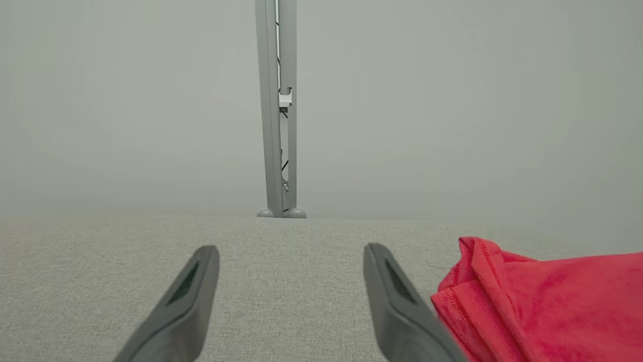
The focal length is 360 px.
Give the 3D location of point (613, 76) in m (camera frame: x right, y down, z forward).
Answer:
(0.533, -0.188, 0.718)

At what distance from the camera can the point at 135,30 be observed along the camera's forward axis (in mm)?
693

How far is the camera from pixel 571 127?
0.75m

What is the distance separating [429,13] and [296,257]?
52.6cm

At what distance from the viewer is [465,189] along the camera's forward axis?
0.80 m

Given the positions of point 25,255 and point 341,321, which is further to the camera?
point 25,255

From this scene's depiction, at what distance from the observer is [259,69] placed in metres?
0.72

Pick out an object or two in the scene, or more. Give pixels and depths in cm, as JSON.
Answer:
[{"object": "garment", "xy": [593, 339], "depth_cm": 25.2}]

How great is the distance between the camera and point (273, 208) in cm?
81.9

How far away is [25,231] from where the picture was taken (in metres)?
0.46

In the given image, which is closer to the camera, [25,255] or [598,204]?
[25,255]

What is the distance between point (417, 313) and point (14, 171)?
1021 millimetres

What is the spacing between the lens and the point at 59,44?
2.277 feet

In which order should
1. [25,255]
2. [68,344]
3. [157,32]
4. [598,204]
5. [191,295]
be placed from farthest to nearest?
[598,204]
[157,32]
[25,255]
[68,344]
[191,295]

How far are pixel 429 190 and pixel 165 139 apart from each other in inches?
22.91

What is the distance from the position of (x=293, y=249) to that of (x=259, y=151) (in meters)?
0.40

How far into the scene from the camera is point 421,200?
811 mm

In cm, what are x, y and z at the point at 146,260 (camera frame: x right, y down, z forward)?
(-19.9, 8.9, 38.3)
